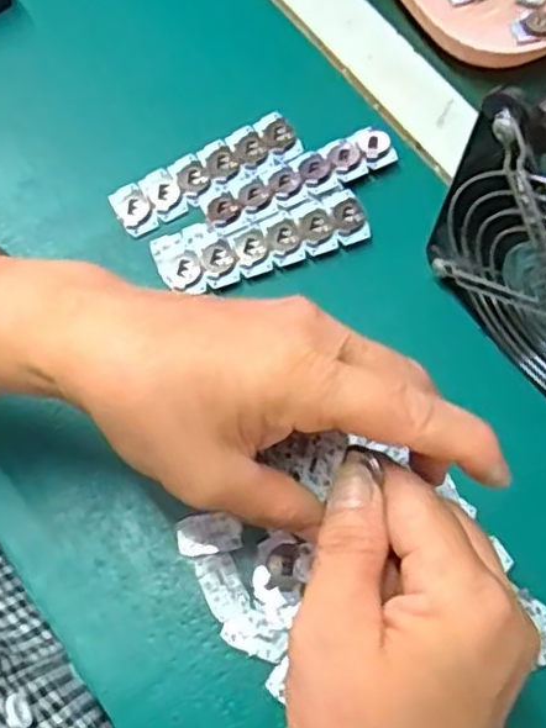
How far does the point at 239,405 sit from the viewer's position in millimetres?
232

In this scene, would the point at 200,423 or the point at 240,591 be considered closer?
the point at 200,423

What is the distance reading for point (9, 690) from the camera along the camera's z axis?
276 mm

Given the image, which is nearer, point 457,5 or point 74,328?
point 74,328

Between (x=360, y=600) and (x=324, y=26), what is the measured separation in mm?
355

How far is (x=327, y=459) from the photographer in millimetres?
266

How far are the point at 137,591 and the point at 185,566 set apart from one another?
0.082 feet

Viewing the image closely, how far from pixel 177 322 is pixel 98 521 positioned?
156mm

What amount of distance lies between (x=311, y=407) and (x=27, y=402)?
204 millimetres

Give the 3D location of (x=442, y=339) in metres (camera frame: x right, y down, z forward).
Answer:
(0.089, -0.012, 0.407)

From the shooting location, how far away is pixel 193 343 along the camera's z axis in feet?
0.799

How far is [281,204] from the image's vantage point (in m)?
0.411

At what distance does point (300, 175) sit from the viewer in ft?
1.382

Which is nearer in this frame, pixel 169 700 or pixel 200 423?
pixel 200 423

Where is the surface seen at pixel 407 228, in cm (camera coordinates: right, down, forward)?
(7.2, -7.3, 42.3)

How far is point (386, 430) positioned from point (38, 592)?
20.6 centimetres

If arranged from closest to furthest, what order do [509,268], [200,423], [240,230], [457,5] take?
[200,423] → [509,268] → [240,230] → [457,5]

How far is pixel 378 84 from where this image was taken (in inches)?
17.53

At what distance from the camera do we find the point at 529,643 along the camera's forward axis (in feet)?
0.731

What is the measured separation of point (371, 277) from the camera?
413 mm

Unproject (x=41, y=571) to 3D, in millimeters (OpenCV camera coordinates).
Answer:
(-109, 98, 356)

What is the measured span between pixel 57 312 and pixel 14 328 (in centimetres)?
1.5

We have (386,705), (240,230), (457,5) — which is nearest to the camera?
(386,705)
